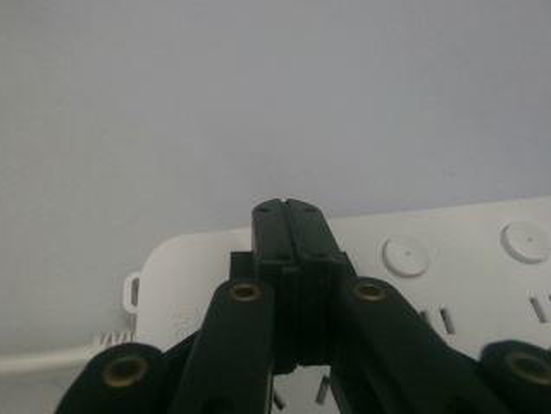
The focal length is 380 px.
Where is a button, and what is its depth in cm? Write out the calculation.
Position in the image: (405, 259)
Endpoints: (383, 256), (427, 256)
Apparent size = 427 − 383 = 44 px
Real size ≈ 1.5 cm
Depth = focal length × real size / apparent size = 380 × 1.5 / 44 = 13.0 cm
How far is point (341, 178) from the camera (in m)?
0.176
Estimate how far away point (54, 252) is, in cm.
15.9
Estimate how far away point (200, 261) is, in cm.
12.3
